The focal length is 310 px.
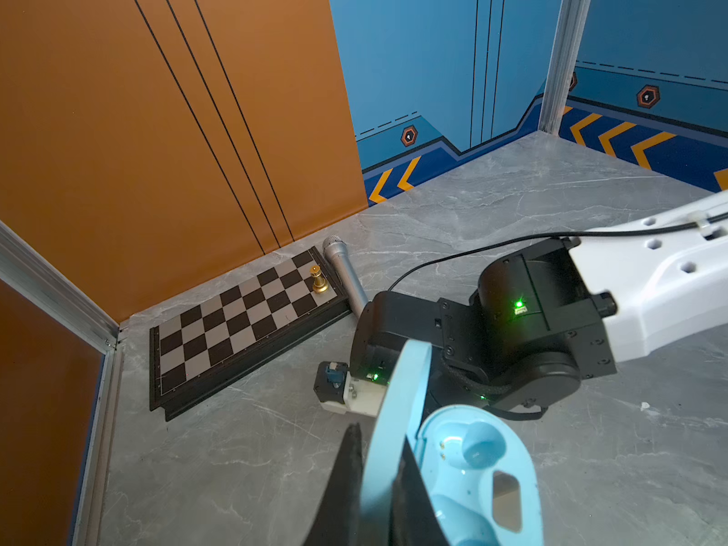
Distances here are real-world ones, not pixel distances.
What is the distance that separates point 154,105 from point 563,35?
91.3 cm

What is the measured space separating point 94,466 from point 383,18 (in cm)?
83.8

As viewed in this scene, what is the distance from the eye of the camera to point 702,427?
33.2 centimetres

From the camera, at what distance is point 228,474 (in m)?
0.401

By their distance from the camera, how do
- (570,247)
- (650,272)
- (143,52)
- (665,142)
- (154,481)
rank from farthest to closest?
1. (665,142)
2. (143,52)
3. (154,481)
4. (570,247)
5. (650,272)

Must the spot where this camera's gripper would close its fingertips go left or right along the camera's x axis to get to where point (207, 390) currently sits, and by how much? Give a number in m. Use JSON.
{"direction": "left", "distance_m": 0.238}

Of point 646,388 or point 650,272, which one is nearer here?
point 650,272

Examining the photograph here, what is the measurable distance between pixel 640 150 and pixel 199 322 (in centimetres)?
102.3

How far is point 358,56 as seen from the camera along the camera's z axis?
57.8cm

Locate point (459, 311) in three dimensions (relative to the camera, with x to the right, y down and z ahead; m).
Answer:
(0.074, 0.028, 0.236)

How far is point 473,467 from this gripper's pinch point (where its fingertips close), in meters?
0.037

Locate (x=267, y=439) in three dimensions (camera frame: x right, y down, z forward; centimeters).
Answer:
(-12.9, 20.9, 42.0)

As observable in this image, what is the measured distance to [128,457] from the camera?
0.442 meters

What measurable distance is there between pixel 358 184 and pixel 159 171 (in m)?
0.391

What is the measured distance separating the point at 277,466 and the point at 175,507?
12.7 centimetres

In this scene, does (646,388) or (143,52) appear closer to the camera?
(646,388)

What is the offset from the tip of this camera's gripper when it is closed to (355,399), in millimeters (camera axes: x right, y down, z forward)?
(-11, 67, 208)

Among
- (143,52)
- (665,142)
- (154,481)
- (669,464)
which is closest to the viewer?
(669,464)

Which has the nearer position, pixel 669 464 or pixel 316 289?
pixel 669 464

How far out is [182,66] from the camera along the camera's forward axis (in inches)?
18.86

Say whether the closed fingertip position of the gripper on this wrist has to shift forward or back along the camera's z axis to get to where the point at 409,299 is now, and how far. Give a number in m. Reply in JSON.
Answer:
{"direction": "forward", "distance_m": 0.134}

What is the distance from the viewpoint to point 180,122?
518 millimetres

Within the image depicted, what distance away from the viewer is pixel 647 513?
297 millimetres

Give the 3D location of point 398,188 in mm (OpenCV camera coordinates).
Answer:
(91, -206, 790)

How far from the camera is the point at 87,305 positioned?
60.6 centimetres

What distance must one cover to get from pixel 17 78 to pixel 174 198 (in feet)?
0.735

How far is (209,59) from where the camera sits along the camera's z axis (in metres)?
0.488
